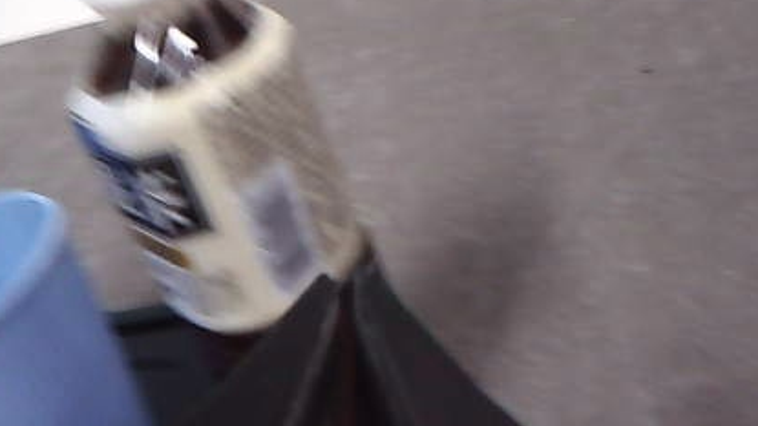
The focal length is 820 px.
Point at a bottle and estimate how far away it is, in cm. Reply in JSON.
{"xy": [190, 108], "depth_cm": 20.4}
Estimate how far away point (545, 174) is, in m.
0.41
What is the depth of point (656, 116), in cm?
42.0
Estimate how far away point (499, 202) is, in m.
0.40
